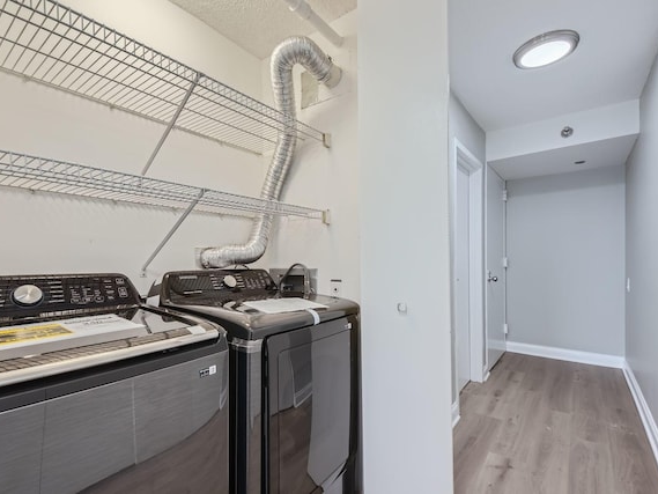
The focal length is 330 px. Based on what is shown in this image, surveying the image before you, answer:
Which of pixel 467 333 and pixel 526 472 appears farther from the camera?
pixel 467 333

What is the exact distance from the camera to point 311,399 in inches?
48.6

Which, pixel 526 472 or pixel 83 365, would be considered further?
pixel 526 472

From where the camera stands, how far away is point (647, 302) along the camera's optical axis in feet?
7.77

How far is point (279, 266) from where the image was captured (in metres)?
2.07

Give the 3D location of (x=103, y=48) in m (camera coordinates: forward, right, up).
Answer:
(1.38, -0.97, 0.85)

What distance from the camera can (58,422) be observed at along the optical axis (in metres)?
0.65

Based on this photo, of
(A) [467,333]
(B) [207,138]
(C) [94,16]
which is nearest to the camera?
(C) [94,16]

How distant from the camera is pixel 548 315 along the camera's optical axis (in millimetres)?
3836

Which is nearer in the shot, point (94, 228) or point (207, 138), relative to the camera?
point (94, 228)

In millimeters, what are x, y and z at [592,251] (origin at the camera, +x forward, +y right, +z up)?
(3631, 2854, -51)

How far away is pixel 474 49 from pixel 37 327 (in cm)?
251

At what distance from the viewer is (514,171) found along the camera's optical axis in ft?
12.0

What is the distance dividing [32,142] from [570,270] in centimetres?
464

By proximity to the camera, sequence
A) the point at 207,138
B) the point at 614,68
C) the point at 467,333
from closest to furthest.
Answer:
the point at 207,138 → the point at 614,68 → the point at 467,333

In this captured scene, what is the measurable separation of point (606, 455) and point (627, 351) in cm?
183

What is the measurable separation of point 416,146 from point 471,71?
1374mm

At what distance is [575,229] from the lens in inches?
146

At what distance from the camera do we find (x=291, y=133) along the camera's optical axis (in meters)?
1.87

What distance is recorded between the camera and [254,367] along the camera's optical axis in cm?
106

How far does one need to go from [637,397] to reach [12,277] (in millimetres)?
4022

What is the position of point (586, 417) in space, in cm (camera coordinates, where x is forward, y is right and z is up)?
(249, 191, -126)

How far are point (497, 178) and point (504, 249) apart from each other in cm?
88
